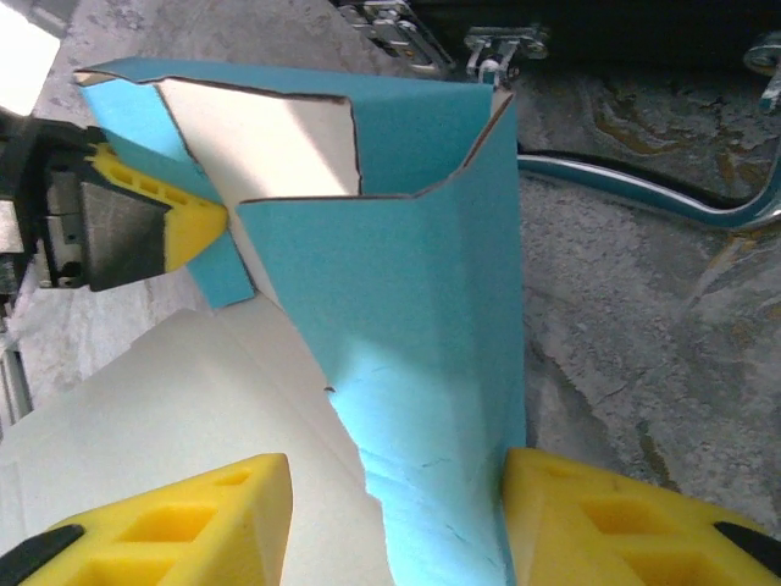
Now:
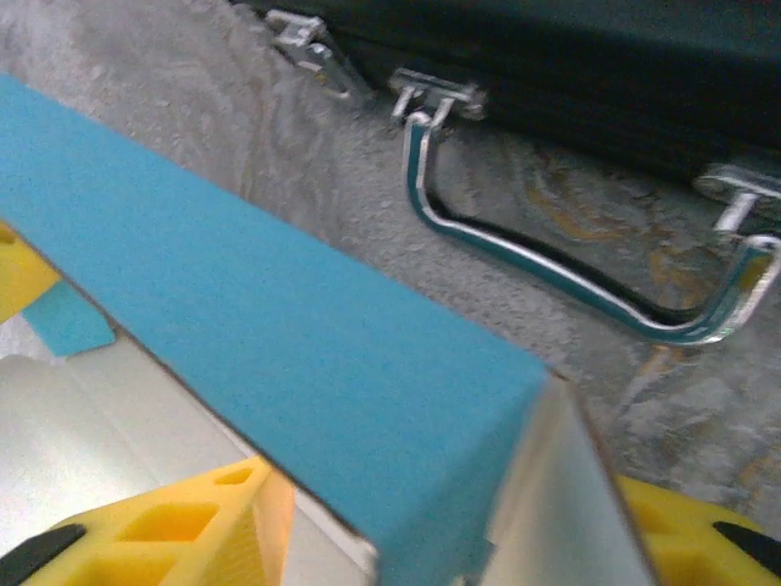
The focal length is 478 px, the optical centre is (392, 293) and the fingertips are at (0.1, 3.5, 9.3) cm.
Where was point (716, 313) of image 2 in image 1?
[773, 185]
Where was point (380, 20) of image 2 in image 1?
out of view
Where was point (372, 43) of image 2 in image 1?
[448, 7]
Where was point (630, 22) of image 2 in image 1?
out of view
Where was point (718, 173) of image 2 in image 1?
[765, 43]
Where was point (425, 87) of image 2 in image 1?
[494, 37]
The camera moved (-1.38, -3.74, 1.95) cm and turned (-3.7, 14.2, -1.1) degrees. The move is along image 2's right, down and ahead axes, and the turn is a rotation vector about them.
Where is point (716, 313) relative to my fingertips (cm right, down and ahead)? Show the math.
Same point in image 1: (773, 185)
Lens distortion: small
Corrected for the turn = (773, 185) rotated by (3.7, -14.2, 1.1) degrees = (614, 175)
Shift in y = 175 - 313 = -138 px
Pixels from centre = 175 - 293 = -118 px
Depth = (focal length * move down - pixels from centre * move ahead) / shift = (478 * (-3.74) - (-118) * 1.95) / (-138) = (-1787.72 - (-230.1)) / (-138) = -1557.62 / (-138) = 11.3 cm
Right of the camera = (x - centre x) * depth / focal length = (716 - 392) * 11.3 / 478 = 7.7 cm
Down from the camera = (y - centre y) * depth / focal length = (313 - 293) * 11.3 / 478 = 0.5 cm
From the fingertips = (right, down, depth) - fingertips = (7.7, 0.5, 11.3) - (0.1, 3.5, 9.3) = (7.6, -3.0, 2.0) cm
Would the fingertips close on that exact spot? no
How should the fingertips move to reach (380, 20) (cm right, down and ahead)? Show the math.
Same point in image 1: out of view, so can't triangulate
Depth: about 13.0 cm
Right of the camera = (x - centre x) * depth / focal length = (380 - 392) * 13.0 / 478 = -0.3 cm
Down from the camera = (y - centre y) * depth / focal length = (20 - 293) * 13.0 / 478 = -7.4 cm
From the fingertips = (right, down, depth) - fingertips = (-0.3, -7.4, 13.0) - (0.1, 3.5, 9.3) = (-0.4, -10.9, 3.7) cm
Would the fingertips close on that exact spot? no
